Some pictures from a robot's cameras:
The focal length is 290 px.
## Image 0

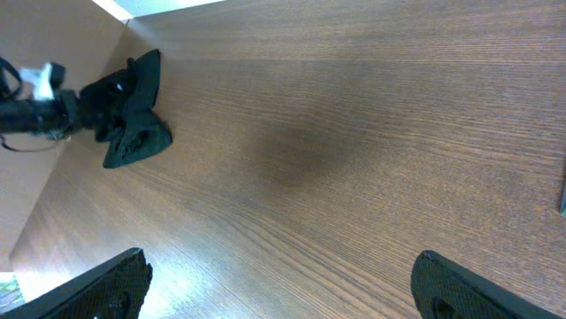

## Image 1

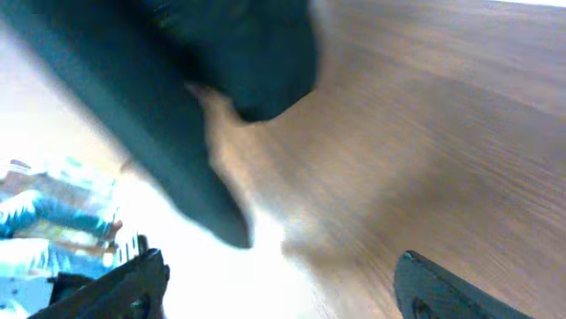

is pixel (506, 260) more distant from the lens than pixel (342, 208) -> no
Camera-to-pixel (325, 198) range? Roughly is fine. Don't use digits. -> sixteen inches
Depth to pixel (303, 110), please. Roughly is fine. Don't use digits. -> twenty-one inches
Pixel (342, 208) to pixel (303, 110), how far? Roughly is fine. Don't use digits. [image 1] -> nine inches
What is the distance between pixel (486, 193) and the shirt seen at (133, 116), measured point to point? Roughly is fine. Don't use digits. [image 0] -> twenty-five inches
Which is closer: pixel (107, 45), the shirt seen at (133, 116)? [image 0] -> the shirt seen at (133, 116)
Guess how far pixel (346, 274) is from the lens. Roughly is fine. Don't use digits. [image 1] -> fourteen inches
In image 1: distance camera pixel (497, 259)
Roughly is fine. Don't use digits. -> eleven inches
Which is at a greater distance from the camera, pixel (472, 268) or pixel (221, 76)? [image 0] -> pixel (221, 76)
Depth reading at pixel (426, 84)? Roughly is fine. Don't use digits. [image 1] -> seventeen inches
